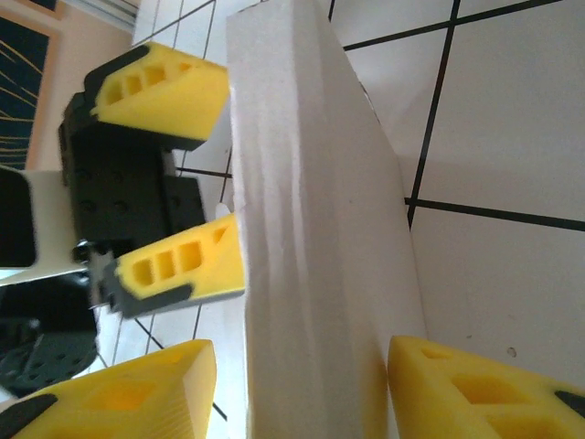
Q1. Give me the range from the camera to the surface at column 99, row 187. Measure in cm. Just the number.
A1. 17

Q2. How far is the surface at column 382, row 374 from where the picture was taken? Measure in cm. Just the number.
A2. 9

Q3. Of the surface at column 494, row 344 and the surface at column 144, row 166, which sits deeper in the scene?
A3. surface at column 144, row 166

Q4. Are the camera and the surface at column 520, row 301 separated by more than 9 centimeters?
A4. Yep

